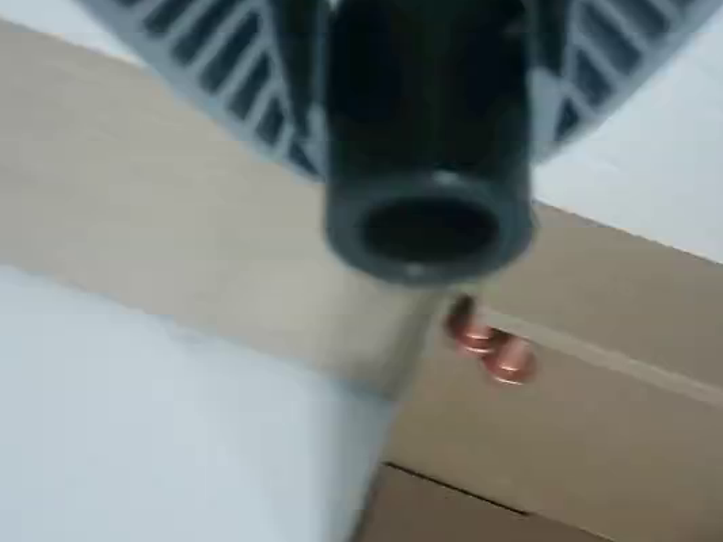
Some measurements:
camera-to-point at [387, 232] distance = 5 in
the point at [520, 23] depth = 4 in
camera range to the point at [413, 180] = 4 in
